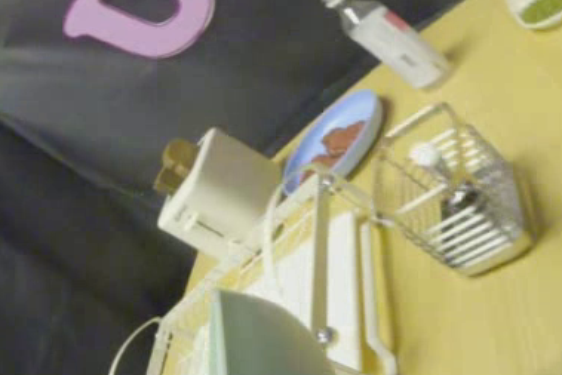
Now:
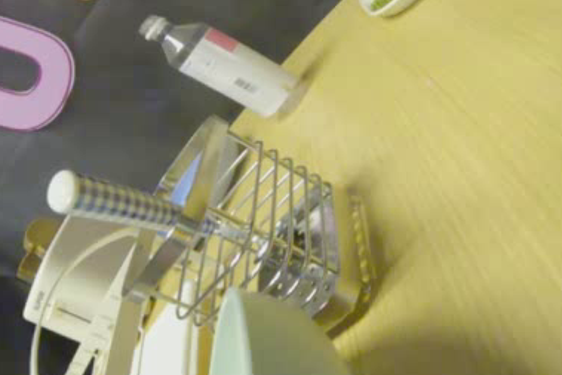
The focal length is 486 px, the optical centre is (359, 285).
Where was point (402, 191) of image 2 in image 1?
[554, 180]
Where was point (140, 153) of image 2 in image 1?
[266, 92]
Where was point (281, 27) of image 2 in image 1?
[416, 5]
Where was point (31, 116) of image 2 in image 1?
[162, 45]
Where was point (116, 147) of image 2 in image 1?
[244, 84]
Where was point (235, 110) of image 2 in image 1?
[360, 67]
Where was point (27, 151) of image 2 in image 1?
[151, 77]
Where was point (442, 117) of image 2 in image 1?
out of view
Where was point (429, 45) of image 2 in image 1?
out of view
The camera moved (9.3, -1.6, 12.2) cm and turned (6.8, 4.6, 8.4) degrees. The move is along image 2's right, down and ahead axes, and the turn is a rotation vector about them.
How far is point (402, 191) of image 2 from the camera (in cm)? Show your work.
In image 1: (554, 180)
Lens distortion: too large to triangulate
Depth by eye ≈ 25.8 cm
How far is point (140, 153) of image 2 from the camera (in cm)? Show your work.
In image 1: (266, 92)
Lens distortion: too large to triangulate
Depth by eye ≈ 88.1 cm
